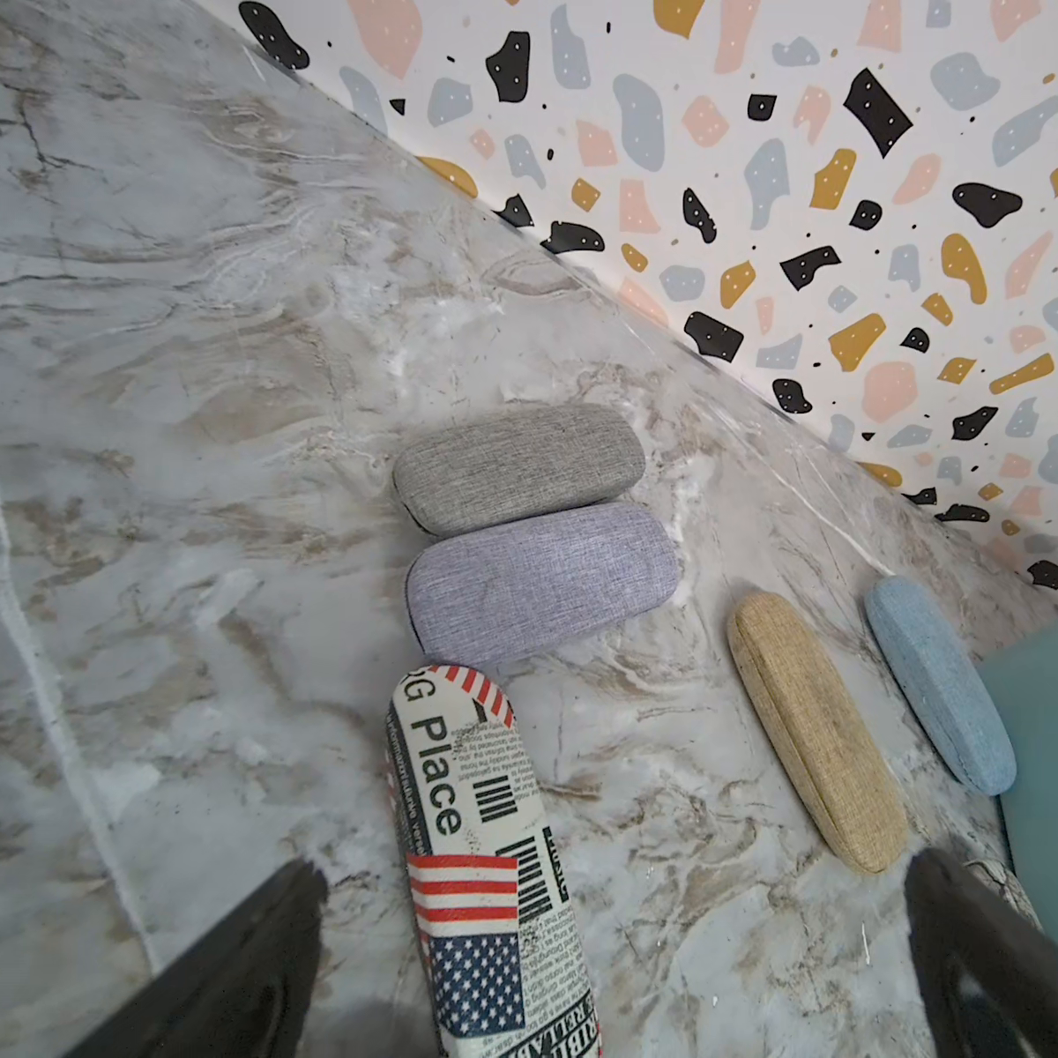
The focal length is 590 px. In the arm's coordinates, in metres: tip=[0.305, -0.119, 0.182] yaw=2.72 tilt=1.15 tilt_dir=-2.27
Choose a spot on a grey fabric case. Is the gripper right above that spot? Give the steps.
Grey fabric case: at (517, 466)
Where the gripper would land: (368, 947)
Error right in the picture ≈ 0.023 m
Error up in the picture ≈ 0.199 m
Picture right, in the arm's axes = (cos(yaw), sin(yaw)) = (cos(2.72), sin(2.72)) = (-0.912, 0.409)
Picture up, in the arm's axes = (-sin(yaw), cos(yaw)) = (-0.409, -0.912)
Move = error right × picture right + error up × picture up = 0.023 × (-0.912, 0.409) + 0.199 × (-0.409, -0.912) = (-0.102, -0.172) m
New position = tip + move = (0.305, -0.119) + (-0.102, -0.172) = (0.203, -0.291) m
Distance to move = √((-0.102)² + (-0.172)²) = 0.200 m
Lined up (within 0.02 m)? 0.200 ≥ 0.02, so no
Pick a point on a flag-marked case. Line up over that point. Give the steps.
Flag-marked case: at (479, 870)
Where the gripper would land: (368, 947)
Error right in the picture ≈ 0.028 m
Error up in the picture ≈ 0.021 m
Picture right, in the arm's axes = (cos(yaw), sin(yaw)) = (cos(2.72), sin(2.72)) = (-0.912, 0.409)
Picture up, in the arm's axes = (-sin(yaw), cos(yaw)) = (-0.409, -0.912)
Move = error right × picture right + error up × picture up = 0.028 × (-0.912, 0.409) + 0.021 × (-0.409, -0.912) = (-0.034, -0.008) m
New position = tip + move = (0.305, -0.119) + (-0.034, -0.008) = (0.271, -0.127) m
Distance to move = √((-0.034)² + (-0.008)²) = 0.035 m
Lined up to begin with (within 0.02 m)? 0.035 ≥ 0.02, so no
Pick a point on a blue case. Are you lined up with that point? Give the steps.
Blue case: at (940, 681)
Where the gripper would land: (368, 947)
Error right in the picture ≈ 0.355 m
Error up in the picture ≈ 0.157 m
Picture right, in the arm's axes = (cos(yaw), sin(yaw)) = (cos(2.72), sin(2.72)) = (-0.912, 0.409)
Picture up, in the arm's axes = (-sin(yaw), cos(yaw)) = (-0.409, -0.912)
Move = error right × picture right + error up × picture up = 0.355 × (-0.912, 0.409) + 0.157 × (-0.409, -0.912) = (-0.388, 0.002) m
New position = tip + move = (0.305, -0.119) + (-0.388, 0.002) = (-0.083, -0.117) m
Distance to move = √((-0.388)² + 0.002²) = 0.388 m
Lined up (within 0.02 m)? 0.388 ≥ 0.02, so no
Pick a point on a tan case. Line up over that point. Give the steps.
Tan case: at (815, 723)
Where the gripper would land: (368, 947)
Error right in the picture ≈ 0.217 m
Error up in the picture ≈ 0.105 m
Picture right, in the arm's axes = (cos(yaw), sin(yaw)) = (cos(2.72), sin(2.72)) = (-0.912, 0.409)
Picture up, in the arm's axes = (-sin(yaw), cos(yaw)) = (-0.409, -0.912)
Move = error right × picture right + error up × picture up = 0.217 × (-0.912, 0.409) + 0.105 × (-0.409, -0.912) = (-0.241, -0.007) m
New position = tip + move = (0.305, -0.119) + (-0.241, -0.007) = (0.064, -0.126) m
Distance to move = √((-0.241)² + (-0.007)²) = 0.241 m
Lined up to begin with (within 0.02 m)? 0.241 ≥ 0.02, so no
